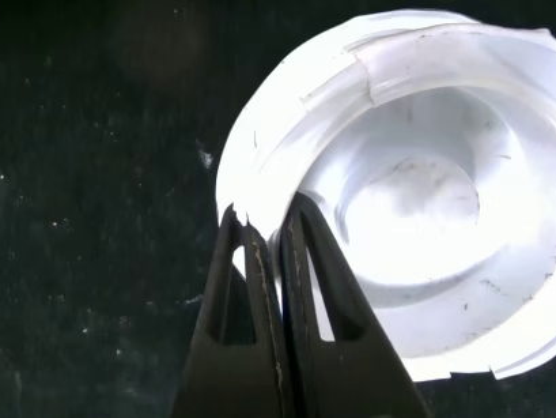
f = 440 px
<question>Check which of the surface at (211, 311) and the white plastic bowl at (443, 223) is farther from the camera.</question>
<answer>The white plastic bowl at (443, 223)</answer>
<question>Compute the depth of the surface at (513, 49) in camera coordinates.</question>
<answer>10.8 cm</answer>
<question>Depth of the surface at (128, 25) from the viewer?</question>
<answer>10.7 cm</answer>
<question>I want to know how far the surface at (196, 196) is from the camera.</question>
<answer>12.7 cm</answer>
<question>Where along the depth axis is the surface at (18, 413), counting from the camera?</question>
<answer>15.1 cm</answer>
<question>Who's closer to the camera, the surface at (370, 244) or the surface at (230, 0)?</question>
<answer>The surface at (230, 0)</answer>
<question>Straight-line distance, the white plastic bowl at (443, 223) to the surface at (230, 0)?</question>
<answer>8.5 cm</answer>
